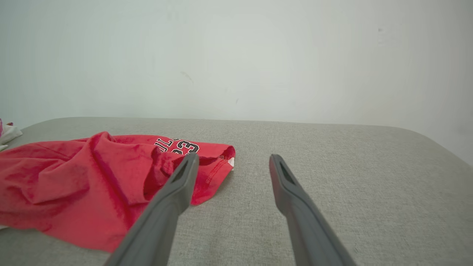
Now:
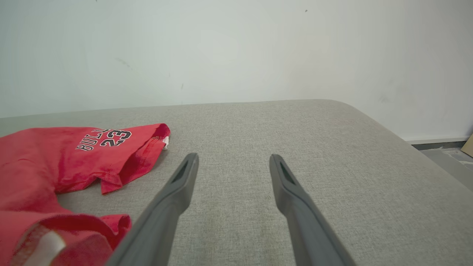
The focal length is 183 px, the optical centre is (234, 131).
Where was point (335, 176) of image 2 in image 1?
[434, 233]
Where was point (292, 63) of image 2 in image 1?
[356, 84]
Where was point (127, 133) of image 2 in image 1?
[195, 146]
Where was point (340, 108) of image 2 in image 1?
[420, 141]
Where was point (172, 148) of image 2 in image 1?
[238, 171]
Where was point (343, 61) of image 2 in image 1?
[418, 84]
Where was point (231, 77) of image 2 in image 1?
[286, 95]
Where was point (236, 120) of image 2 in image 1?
[301, 145]
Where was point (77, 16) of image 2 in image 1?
[150, 31]
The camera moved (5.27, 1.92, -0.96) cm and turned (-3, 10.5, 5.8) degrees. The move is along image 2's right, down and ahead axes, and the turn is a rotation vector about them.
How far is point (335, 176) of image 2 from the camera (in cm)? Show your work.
Same point in image 1: (434, 233)
Lens distortion: too large to triangulate
Depth by eye ≈ 21.8 cm
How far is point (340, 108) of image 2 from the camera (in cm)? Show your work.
Same point in image 1: (420, 141)
Lens distortion: too large to triangulate
Depth by eye ≈ 40.2 cm
